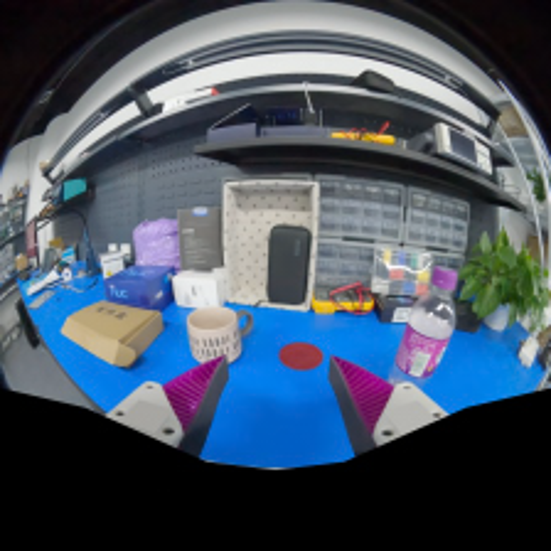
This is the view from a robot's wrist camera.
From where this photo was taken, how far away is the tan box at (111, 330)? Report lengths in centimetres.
That's 32.4 centimetres.

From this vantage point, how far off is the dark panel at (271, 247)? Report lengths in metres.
It's about 0.554 metres away.

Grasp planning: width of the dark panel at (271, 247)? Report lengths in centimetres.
10.3 centimetres

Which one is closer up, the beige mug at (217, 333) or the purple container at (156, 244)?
That's the beige mug.

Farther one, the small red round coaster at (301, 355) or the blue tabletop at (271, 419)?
The small red round coaster is deeper.

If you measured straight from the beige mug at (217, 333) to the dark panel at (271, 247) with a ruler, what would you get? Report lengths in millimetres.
Approximately 286 millimetres.

